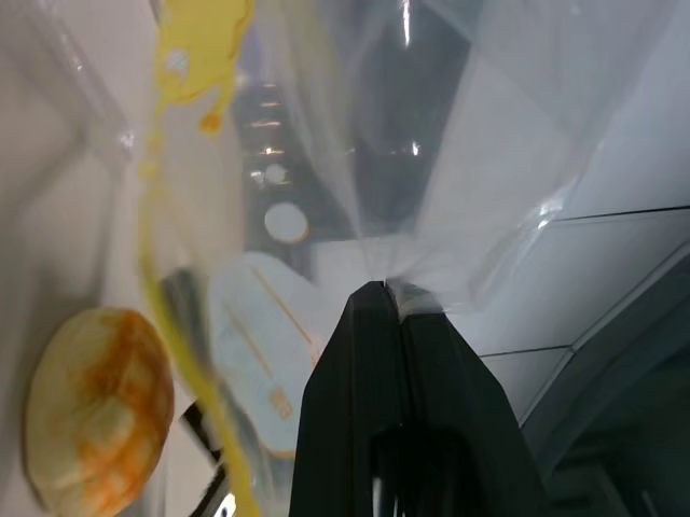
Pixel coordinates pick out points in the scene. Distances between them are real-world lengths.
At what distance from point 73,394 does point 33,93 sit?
13.8cm

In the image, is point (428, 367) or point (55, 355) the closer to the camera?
point (428, 367)

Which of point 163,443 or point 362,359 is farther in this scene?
point 163,443

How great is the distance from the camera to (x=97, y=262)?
0.768 feet

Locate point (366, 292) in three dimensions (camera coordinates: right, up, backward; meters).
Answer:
(0.004, -0.006, -0.085)

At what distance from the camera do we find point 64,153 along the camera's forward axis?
0.215 metres

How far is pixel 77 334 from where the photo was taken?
205 mm

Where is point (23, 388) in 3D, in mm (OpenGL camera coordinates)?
(-130, -51, -172)

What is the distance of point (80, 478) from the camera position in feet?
0.597

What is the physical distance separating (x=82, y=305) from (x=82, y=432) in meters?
0.064

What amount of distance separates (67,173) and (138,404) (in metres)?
0.122

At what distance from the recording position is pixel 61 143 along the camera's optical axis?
213 millimetres

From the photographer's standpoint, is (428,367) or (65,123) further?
(65,123)

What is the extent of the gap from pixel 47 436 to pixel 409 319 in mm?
181

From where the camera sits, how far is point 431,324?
74 millimetres

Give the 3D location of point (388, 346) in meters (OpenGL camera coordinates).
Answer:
(0.007, -0.014, -0.070)

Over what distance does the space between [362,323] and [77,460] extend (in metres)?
0.176

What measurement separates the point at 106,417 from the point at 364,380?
0.179 m

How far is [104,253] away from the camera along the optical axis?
0.243 meters

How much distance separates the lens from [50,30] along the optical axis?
208mm

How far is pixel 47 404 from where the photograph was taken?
181mm
